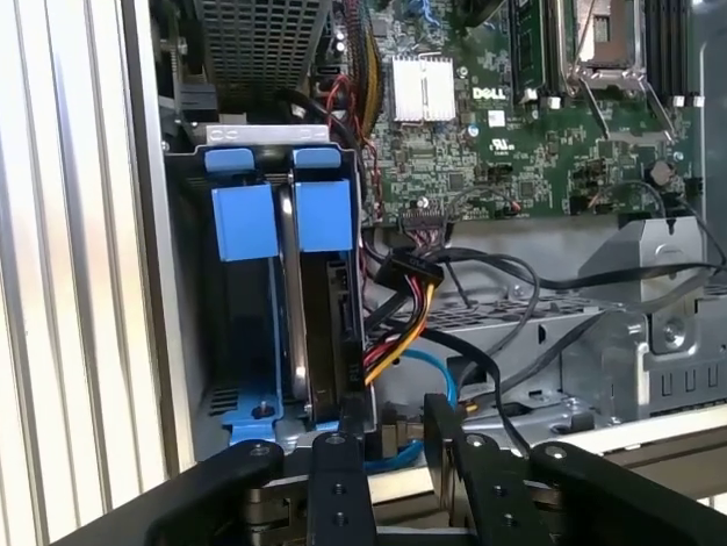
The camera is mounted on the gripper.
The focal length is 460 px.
- Q: distance between the surface at x=541, y=205 and the surface at x=505, y=170 (cm)?
- Going straight from the surface at x=541, y=205 to the surface at x=505, y=170 covers 4.5 centimetres.
- Find the distance between the surface at x=541, y=205 and the camera. Answer in cm.
- In this image, the depth of the surface at x=541, y=205 is roughly 35.3 centimetres.
- So how far away from us is the surface at x=487, y=158 in this picture (cm)?
- The surface at x=487, y=158 lies at roughly 33.9 centimetres from the camera.
- What's the spatial distance between the surface at x=4, y=410 and the surface at x=360, y=488 (cm)?
- The surface at x=4, y=410 and the surface at x=360, y=488 are 30.7 centimetres apart.
